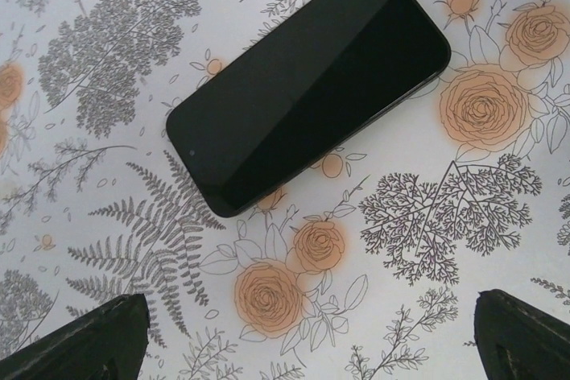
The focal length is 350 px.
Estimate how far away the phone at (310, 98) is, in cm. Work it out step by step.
Actual span ≈ 7.2 cm
Edge pixels: (266, 36), (341, 142)
Span in pixels = √((341 − 266)² + (142 − 36)²) = 130 px
Depth = focal length × actual span / span in pixels = 350 × 7.2 / 130 = 19.4 cm
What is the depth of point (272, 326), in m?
0.19
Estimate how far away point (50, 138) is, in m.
0.24
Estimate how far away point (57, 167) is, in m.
0.23
